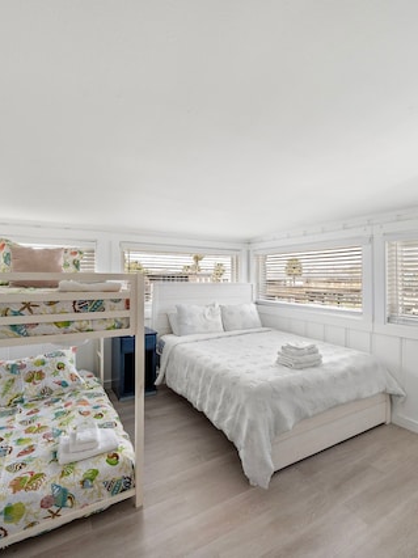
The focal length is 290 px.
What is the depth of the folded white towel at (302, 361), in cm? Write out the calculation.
Opposite edges: (276, 363), (322, 361)
Actual size ≈ 40.4 cm
Size in the image = √((322 - 276)² + (363 - 361)²) = 46 px
Distance from the camera = focal length × actual size / size in the image = 290 × 40.4 / 46 = 254.7 cm
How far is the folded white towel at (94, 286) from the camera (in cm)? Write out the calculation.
Opposite edges: (57, 285), (123, 285)
Actual size ≈ 37.3 cm
Size in the image = 123 - 57 = 66 px
Distance from the camera = focal length × actual size / size in the image = 290 × 37.3 / 66 = 163.9 cm
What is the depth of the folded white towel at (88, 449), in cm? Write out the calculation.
Opposite edges: (56, 452), (118, 436)
Actual size ≈ 38.7 cm
Size in the image = √((118 - 56)² + (452 - 436)²) = 64 px
Distance from the camera = focal length × actual size / size in the image = 290 × 38.7 / 64 = 175.4 cm
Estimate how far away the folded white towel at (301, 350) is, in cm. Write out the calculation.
Opposite edges: (279, 350), (319, 350)
Actual size ≈ 35.2 cm
Size in the image = 319 - 279 = 40 px
Distance from the camera = focal length × actual size / size in the image = 290 × 35.2 / 40 = 255.2 cm
